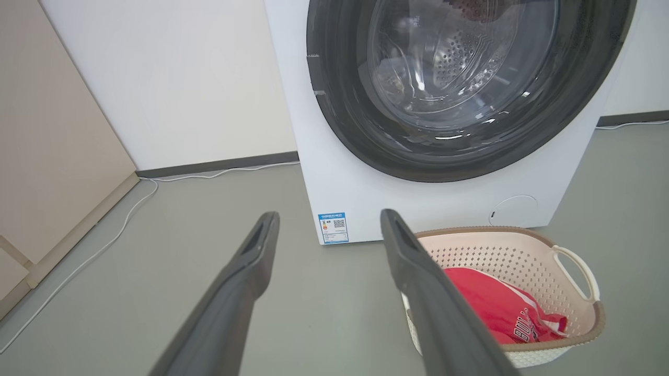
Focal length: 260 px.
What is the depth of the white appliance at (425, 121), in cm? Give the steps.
Real size ≈ 60.9 cm
Opposite edges: (292, 121), (597, 121)
Size in pixels = 597 − 292 = 305 px
Depth = focal length × real size ÷ size in pixels = 260 × 60.9 ÷ 305 = 51.9 cm
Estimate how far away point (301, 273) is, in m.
0.707
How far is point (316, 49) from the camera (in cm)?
39.5
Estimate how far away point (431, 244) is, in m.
0.561
